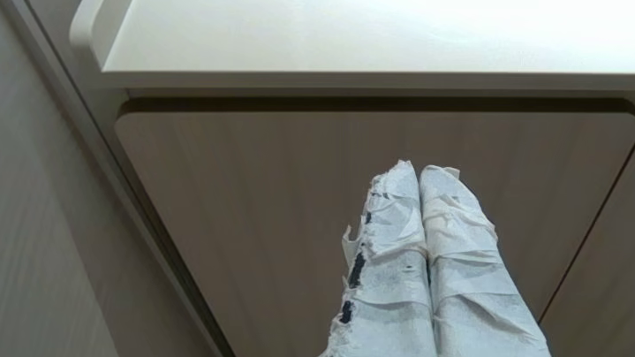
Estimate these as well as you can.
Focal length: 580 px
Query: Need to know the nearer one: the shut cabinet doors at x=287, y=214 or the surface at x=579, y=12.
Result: The surface at x=579, y=12 is nearer.
